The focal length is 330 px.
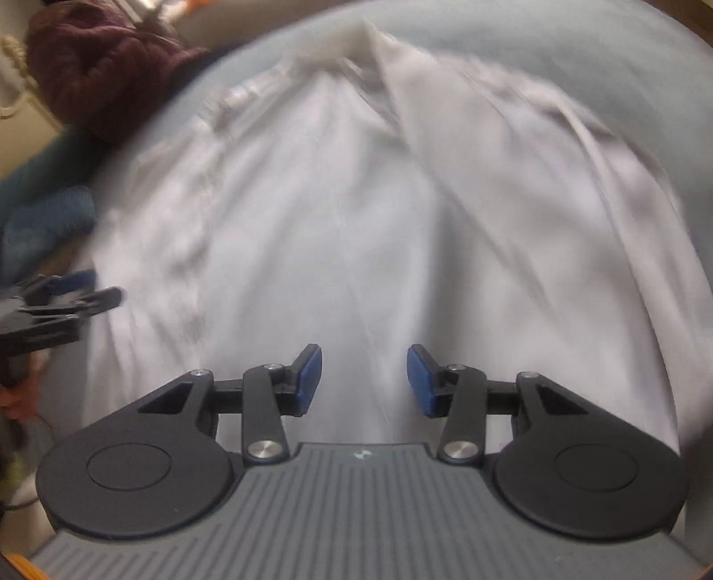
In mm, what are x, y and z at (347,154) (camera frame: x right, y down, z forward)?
(-13, -116, 257)

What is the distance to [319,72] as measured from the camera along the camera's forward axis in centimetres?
35.6

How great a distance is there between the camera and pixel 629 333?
0.12 meters

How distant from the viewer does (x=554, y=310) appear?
5.25 inches

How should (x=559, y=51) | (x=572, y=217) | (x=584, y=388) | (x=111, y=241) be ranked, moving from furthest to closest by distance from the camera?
(x=111, y=241)
(x=559, y=51)
(x=572, y=217)
(x=584, y=388)

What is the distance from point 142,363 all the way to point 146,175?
315mm

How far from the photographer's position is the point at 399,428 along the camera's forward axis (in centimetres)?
15.2

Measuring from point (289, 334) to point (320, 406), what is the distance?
0.165ft

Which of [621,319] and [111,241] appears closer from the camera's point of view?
[621,319]

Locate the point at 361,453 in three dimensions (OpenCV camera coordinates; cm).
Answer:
(0.0, 3.1, 6.0)

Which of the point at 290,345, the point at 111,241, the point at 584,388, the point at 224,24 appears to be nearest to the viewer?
the point at 584,388

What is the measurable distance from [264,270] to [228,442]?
12.1 cm

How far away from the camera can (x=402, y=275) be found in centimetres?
18.6

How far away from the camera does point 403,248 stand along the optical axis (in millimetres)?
194

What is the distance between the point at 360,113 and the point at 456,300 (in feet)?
0.71

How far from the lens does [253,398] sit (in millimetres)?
80

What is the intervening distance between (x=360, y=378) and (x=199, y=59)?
99.7cm

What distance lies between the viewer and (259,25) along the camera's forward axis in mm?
1057

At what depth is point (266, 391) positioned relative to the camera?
0.08m

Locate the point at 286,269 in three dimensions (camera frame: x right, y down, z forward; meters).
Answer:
(-0.052, -0.017, 0.224)

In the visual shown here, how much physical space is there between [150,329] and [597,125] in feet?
1.35

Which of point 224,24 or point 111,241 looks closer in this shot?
point 111,241

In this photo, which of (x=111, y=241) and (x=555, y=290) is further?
(x=111, y=241)
